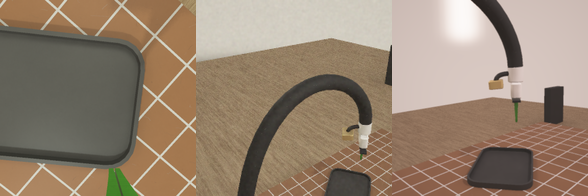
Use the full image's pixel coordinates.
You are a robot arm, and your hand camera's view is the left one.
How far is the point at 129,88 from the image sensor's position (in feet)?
0.683

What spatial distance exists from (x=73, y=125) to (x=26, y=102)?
0.065 m

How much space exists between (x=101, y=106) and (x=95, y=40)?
8.1 centimetres

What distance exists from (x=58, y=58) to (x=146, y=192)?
21.2cm

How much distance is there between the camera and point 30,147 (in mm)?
211

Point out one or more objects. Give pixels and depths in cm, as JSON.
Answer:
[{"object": "tray", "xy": [51, 96], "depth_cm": 20.6}]

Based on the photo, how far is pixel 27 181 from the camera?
0.218 metres

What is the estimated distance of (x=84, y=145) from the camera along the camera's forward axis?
0.213 metres

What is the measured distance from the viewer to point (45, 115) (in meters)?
0.208

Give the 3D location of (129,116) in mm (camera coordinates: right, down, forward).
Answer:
(40, 23, 211)

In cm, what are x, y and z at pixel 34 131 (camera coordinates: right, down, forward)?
(-8.2, 4.3, 20.9)

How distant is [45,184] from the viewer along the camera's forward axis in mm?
219

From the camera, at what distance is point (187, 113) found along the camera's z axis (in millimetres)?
216

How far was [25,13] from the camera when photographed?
200 millimetres

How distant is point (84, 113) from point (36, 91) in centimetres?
6.6
